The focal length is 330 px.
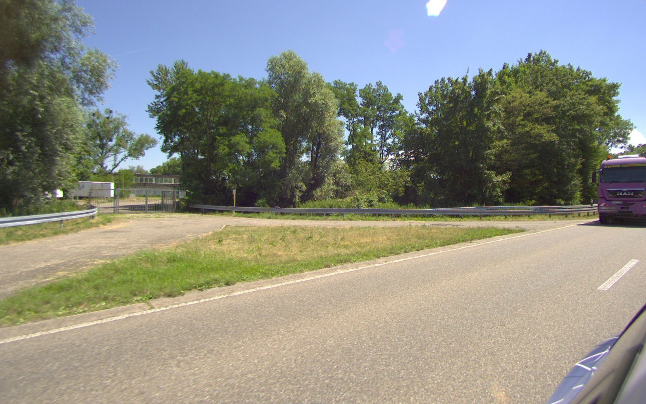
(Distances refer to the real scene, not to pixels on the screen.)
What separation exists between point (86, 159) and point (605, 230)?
90.3 metres

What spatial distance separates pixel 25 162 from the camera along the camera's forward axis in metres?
17.0

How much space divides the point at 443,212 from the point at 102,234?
1874cm

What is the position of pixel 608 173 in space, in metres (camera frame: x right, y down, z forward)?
(16.50, -1.33, 19.00)

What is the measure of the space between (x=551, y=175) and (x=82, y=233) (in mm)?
32659

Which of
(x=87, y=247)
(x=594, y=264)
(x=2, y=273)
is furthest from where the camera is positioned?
(x=87, y=247)

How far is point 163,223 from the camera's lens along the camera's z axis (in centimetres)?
1809

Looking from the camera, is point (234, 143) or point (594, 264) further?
point (234, 143)

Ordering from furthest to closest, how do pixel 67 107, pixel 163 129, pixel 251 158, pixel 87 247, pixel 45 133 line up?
1. pixel 163 129
2. pixel 251 158
3. pixel 67 107
4. pixel 45 133
5. pixel 87 247

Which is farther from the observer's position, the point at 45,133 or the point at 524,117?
the point at 524,117

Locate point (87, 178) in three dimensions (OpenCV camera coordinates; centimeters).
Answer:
(-4960, -400, 7158)

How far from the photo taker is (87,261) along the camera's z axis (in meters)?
7.76

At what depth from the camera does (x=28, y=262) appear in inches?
301

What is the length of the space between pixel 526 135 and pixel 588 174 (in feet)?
41.2

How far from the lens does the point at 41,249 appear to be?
943 cm

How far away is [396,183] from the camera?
2683cm

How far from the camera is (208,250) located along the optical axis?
7886 millimetres

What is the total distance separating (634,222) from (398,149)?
105 feet

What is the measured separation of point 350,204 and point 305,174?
1114cm

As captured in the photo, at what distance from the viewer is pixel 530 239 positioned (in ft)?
37.5

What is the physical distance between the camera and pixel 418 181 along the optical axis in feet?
82.7

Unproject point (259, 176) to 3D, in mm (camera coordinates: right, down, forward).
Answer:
(-6066, -2085, 34102)

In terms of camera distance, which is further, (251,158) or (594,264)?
(251,158)
